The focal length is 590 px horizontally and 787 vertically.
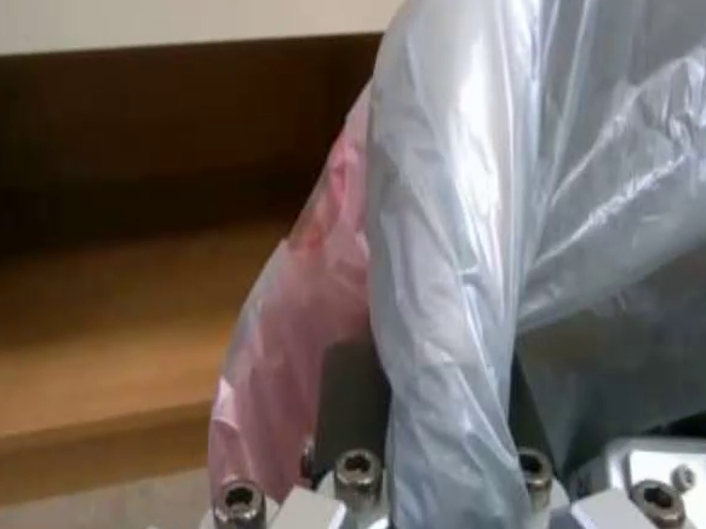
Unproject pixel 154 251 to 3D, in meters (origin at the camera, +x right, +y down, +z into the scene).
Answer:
(-0.191, -0.009, 0.573)

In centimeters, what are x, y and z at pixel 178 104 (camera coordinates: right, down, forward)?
(-18.5, -12.7, 63.7)

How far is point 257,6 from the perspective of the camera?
0.292 m

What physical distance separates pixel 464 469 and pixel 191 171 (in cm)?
61.5

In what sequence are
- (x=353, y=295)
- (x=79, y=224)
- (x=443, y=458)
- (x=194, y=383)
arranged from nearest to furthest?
(x=443, y=458) → (x=353, y=295) → (x=194, y=383) → (x=79, y=224)

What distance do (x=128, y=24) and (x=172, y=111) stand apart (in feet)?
1.221

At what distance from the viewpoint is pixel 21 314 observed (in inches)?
19.86

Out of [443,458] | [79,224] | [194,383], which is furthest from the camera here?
[79,224]

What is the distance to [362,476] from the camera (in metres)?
0.103

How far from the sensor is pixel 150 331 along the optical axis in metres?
0.500

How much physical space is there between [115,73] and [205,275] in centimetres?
19.1

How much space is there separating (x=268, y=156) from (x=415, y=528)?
614 millimetres

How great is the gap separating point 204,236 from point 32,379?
0.190 m

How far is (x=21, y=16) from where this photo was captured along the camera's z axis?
0.869ft

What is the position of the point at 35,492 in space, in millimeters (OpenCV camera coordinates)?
(-254, 137, 464)

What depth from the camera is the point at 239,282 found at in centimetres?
54.8

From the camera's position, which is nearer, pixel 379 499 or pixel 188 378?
pixel 379 499

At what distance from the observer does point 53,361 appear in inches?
18.56

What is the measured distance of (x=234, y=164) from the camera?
26.89 inches

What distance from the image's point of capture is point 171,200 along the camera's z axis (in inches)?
24.81

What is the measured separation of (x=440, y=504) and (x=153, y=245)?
52.5 centimetres

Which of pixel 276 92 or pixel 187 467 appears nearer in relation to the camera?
pixel 187 467

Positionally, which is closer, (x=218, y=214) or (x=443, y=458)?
(x=443, y=458)
